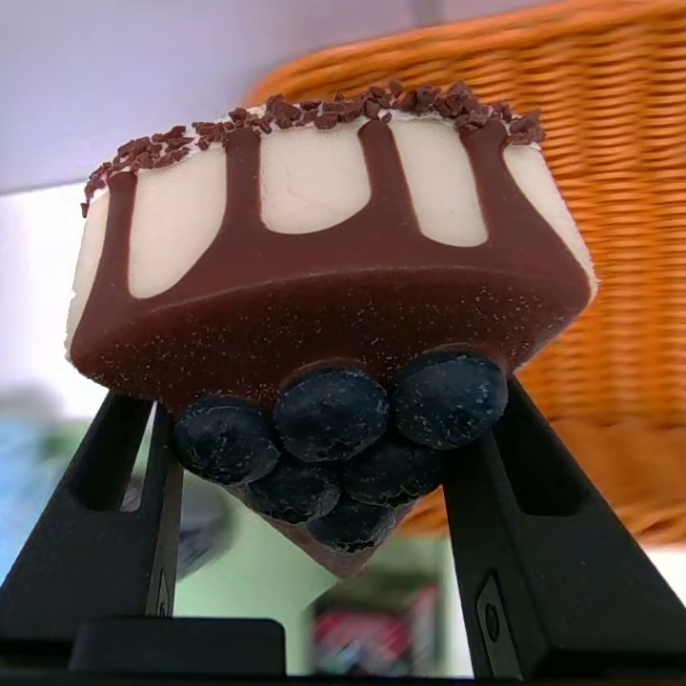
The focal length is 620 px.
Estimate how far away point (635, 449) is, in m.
0.255
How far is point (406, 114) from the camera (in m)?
0.104
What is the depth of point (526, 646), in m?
0.079
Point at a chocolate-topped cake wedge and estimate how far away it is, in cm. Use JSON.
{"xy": [335, 265], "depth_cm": 8.4}
